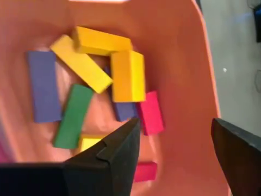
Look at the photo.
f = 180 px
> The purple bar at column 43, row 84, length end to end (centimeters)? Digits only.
7.6
